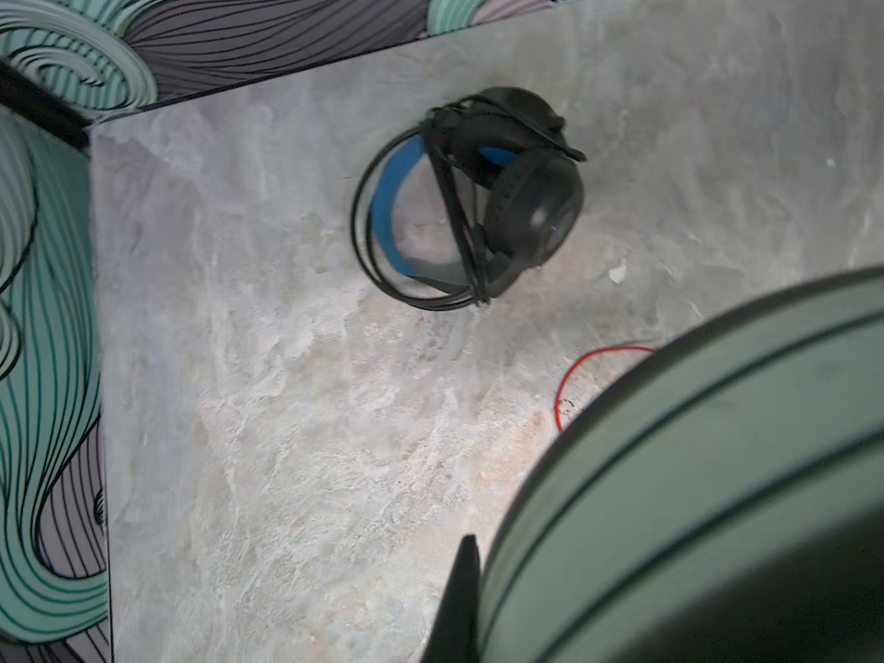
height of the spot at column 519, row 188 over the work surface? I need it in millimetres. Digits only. 99
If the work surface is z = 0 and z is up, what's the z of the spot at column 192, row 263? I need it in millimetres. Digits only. 0
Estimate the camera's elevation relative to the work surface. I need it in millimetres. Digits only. 374
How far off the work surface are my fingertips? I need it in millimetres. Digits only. 273
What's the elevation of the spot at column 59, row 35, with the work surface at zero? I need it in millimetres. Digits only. 71
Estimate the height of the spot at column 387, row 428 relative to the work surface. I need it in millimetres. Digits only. 0
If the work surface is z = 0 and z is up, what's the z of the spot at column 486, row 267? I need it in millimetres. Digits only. 55
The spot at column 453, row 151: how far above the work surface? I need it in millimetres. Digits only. 65
